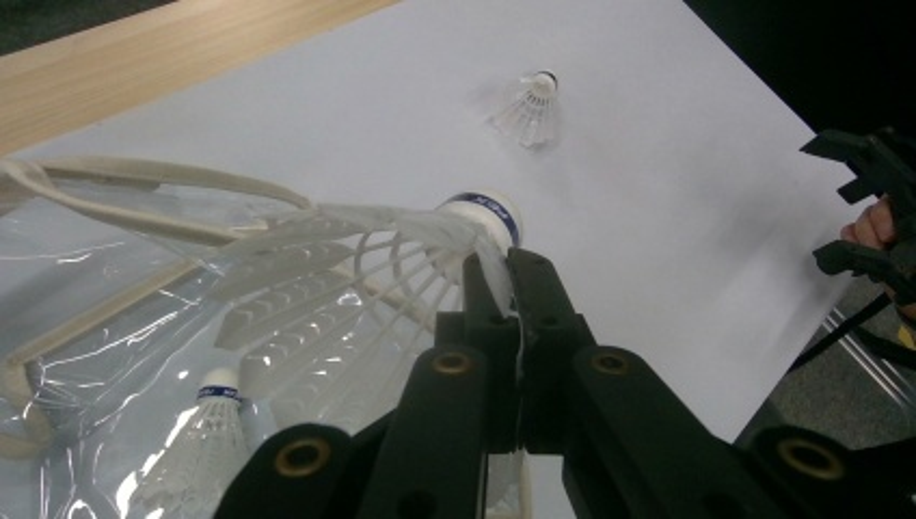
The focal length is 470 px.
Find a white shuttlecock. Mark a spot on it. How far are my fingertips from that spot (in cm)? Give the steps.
Where the fingertips would meet: at (498, 290), depth ≈ 11.4 cm
White shuttlecock: at (526, 120), depth ≈ 44.5 cm
Ahead = object depth - fingertip depth = 44.5 - 11.4 = 33.1 cm
Right of the fingertips ≈ 5.4 cm
Down from the fingertips ≈ -14.0 cm
Straight-line distance = √(ahead² + right² + down²) = √(33.1² + 5.4² + (-14.0)²) = 36.3 cm
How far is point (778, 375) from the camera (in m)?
0.417
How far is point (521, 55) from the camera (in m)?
0.470
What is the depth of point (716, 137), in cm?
49.7
